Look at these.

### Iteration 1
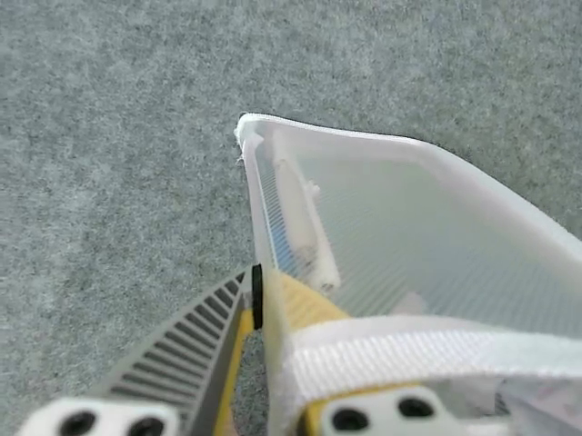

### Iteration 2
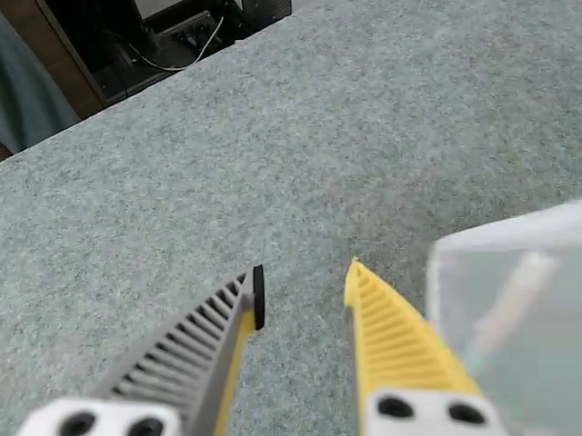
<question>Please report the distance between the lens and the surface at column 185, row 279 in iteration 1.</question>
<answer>Approx. 25.1 cm</answer>

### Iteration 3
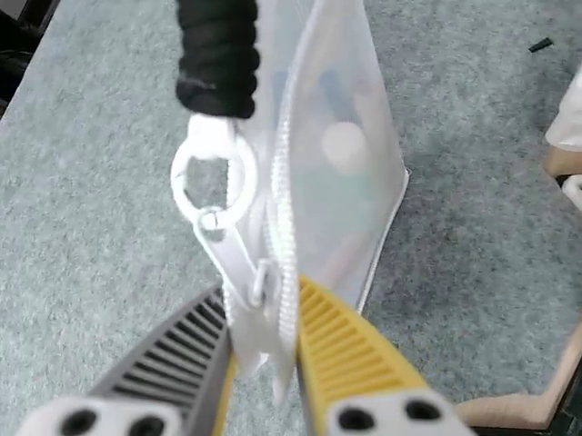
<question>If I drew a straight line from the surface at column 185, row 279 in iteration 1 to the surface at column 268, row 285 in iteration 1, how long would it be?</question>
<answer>Approx. 13.7 cm</answer>
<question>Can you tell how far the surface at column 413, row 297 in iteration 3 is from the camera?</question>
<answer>Approx. 27.6 cm</answer>
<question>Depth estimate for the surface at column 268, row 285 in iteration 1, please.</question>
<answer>Approx. 12.7 cm</answer>
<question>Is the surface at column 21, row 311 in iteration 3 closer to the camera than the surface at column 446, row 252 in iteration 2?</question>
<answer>No</answer>
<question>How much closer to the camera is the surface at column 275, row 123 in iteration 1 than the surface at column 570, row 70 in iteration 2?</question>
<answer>14.8 cm</answer>
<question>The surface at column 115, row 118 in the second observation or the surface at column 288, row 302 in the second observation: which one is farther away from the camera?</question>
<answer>The surface at column 115, row 118 in the second observation</answer>
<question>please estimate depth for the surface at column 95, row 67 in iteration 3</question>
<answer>Approx. 41.6 cm</answer>
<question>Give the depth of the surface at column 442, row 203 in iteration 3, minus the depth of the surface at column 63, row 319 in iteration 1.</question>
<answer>4.8 cm</answer>
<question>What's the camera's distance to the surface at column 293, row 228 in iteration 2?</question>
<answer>Approx. 35.2 cm</answer>
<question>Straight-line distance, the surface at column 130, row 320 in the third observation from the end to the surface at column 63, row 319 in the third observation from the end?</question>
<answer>Approx. 3.5 cm</answer>
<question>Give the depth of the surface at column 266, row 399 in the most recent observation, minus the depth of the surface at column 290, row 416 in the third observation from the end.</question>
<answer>21.4 cm</answer>
